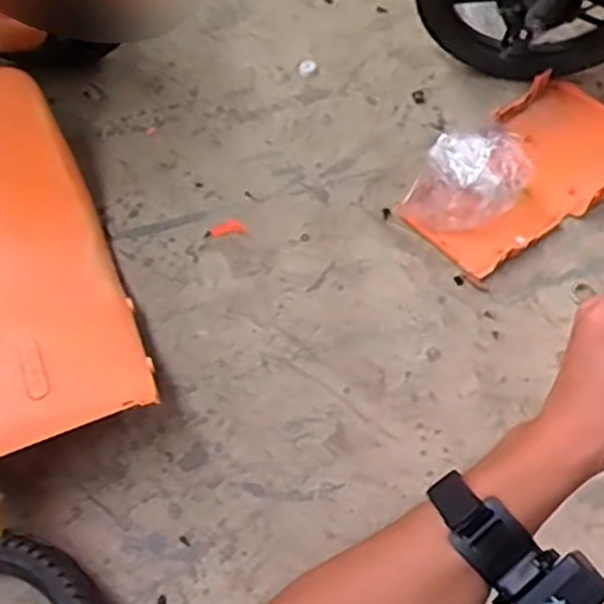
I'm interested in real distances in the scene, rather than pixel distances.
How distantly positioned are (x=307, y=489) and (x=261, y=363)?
7.27 inches

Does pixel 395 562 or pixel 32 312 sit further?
pixel 32 312

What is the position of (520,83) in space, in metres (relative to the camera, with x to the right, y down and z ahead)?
(0.365, -0.366, 1.273)

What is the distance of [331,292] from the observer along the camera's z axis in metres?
1.083

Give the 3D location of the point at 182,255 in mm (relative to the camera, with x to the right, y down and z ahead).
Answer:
(-176, -68, 1094)

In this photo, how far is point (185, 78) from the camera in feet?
3.978

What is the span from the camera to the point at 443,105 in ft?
4.111

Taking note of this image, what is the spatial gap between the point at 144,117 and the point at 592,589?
973 millimetres

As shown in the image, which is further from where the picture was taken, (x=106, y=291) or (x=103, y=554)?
(x=106, y=291)

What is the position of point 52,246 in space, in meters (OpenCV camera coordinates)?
(-0.355, -0.079, 1.053)

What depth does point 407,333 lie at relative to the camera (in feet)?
3.452

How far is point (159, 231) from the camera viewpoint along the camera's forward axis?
111.2cm

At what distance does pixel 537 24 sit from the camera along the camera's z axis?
1126 millimetres

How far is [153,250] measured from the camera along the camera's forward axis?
1.090 m

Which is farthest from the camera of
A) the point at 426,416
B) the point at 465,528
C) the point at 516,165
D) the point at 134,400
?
the point at 516,165

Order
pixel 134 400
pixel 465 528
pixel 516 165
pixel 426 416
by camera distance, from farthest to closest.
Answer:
pixel 516 165 → pixel 426 416 → pixel 134 400 → pixel 465 528

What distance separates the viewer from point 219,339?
1.037m

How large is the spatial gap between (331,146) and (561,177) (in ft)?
1.181

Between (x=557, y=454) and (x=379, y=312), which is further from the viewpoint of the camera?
(x=379, y=312)

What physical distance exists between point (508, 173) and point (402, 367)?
1.117 feet

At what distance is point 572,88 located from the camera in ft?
4.116

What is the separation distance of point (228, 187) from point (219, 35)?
0.938 ft

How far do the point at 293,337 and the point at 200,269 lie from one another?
171 millimetres
